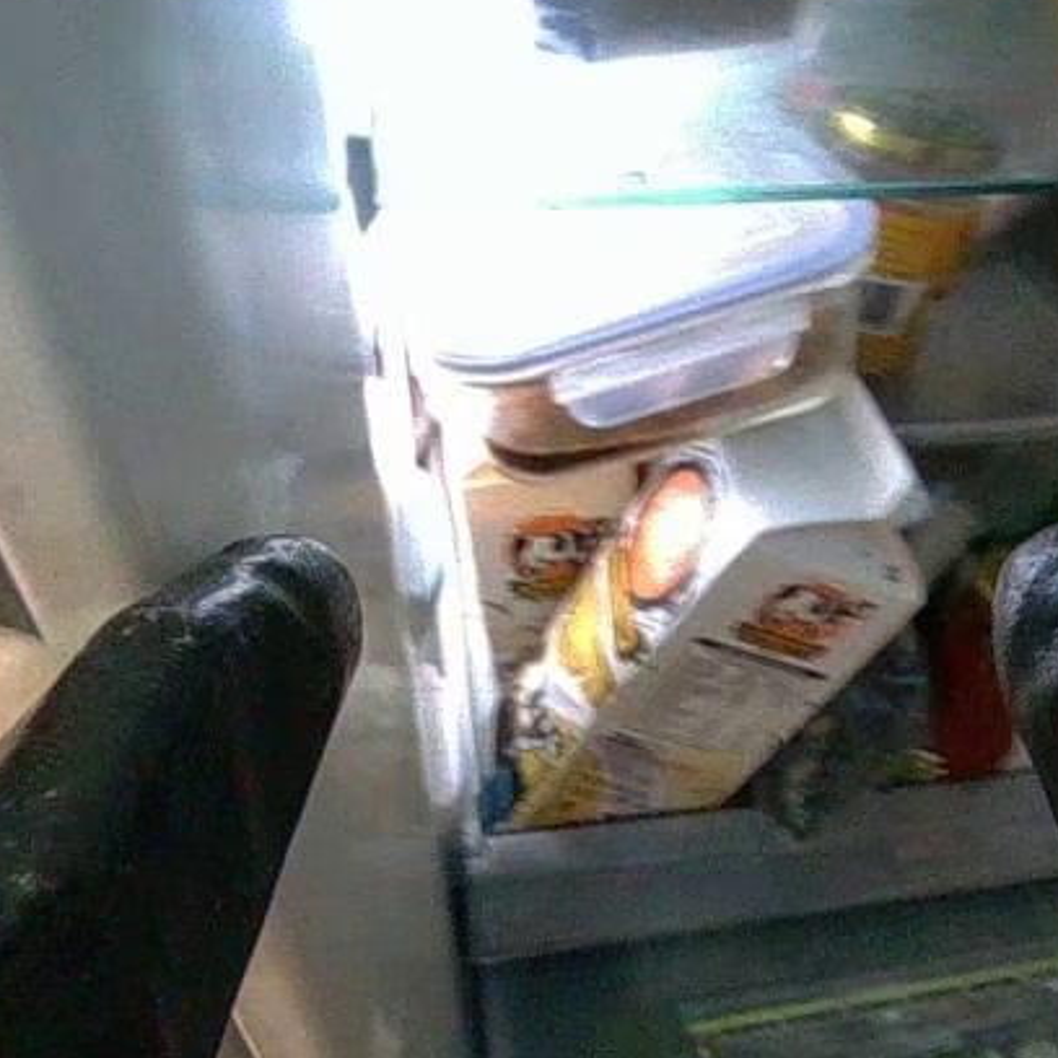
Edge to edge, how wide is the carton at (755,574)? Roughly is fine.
4 in

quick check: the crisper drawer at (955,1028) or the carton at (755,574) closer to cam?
the carton

